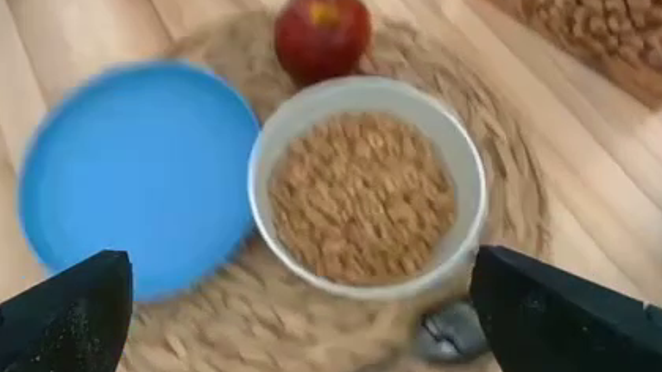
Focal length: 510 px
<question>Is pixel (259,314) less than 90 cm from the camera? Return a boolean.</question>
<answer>True</answer>
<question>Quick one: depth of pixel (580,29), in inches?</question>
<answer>Approx. 17.5 in.</answer>
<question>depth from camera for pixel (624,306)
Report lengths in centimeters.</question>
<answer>Approx. 8.3 cm.</answer>
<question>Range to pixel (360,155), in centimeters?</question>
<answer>Approx. 37.0 cm.</answer>
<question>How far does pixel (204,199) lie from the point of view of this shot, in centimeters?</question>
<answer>Approx. 39.2 cm.</answer>
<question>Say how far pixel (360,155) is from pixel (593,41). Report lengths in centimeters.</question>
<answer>Approx. 22.7 cm.</answer>
